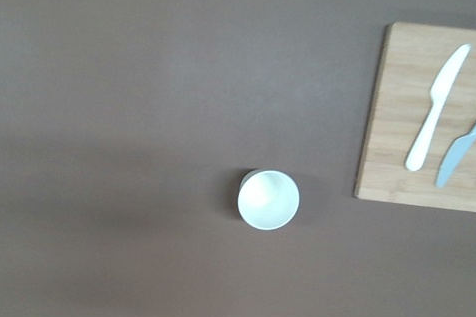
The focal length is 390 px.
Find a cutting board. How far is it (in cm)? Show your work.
Pixel: (416, 50)
Edges: (432, 206), (451, 28)
Size in the image = √((451 - 432)² + (206 - 28)²) = 179 px
Physical size ≈ 24.0 cm
Distance from the camera = focal length × physical size / size in the image = 390 × 24.0 / 179 = 52.3 cm
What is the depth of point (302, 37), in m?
0.523
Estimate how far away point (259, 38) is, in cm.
52.4
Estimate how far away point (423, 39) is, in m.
0.507
